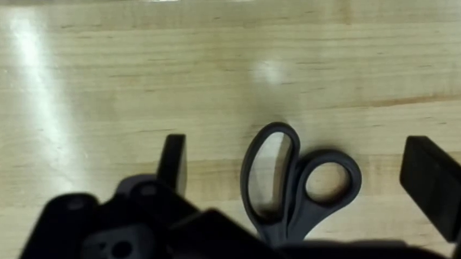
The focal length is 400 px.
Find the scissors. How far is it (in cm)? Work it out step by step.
Location: (283, 228)
Edge pixels: (242, 166), (332, 212)
Span in the image = sqrt((332 - 242)^2 + (212 - 166)^2) = 101 px
True span: about 6.2 cm
Distance = focal length * true span / span in the image = 400 * 6.2 / 101 = 24.6 cm
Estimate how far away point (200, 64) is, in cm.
23.0
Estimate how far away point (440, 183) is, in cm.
13.3
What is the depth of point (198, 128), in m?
0.236
